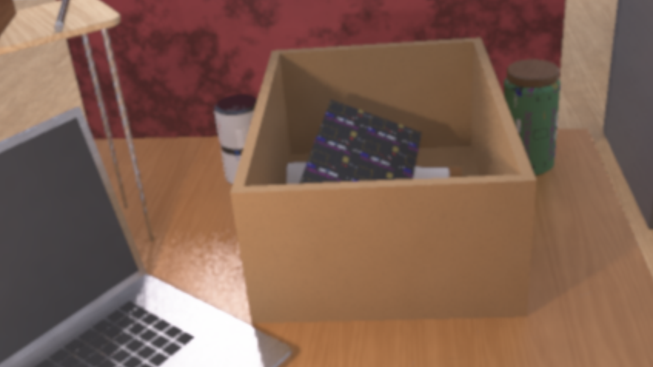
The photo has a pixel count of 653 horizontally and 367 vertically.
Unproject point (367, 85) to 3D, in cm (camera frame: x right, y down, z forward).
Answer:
(5.9, -14.4, 111.2)

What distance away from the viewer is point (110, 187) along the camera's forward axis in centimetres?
87.6

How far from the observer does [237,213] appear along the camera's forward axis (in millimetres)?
771

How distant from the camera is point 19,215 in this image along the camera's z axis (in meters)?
0.80

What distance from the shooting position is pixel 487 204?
0.75 m

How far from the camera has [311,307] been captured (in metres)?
0.83

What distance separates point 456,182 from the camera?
0.74 m

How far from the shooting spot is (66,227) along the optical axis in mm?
837

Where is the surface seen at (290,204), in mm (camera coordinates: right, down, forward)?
(-37, 21, 763)

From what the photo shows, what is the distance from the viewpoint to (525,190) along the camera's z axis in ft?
2.44
